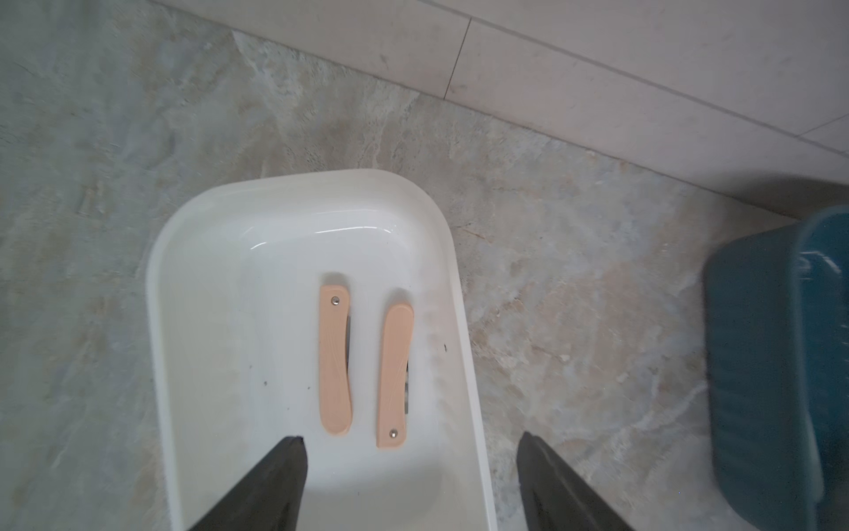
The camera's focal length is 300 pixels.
How far must I push the gripper forward so the fingertips line up with the white box @ (155, 294)? Report lengths in centimeters.
=> Along where the gripper points, the separation between its tips and the white box @ (155, 294) is 6.6 cm.
Gripper-to-white box @ (155, 294) alignment offset, please. Report lengths in centimeters.
=> Relative to where the gripper currently aims, the white box @ (155, 294) lies 12.8 cm left and 1.4 cm up.
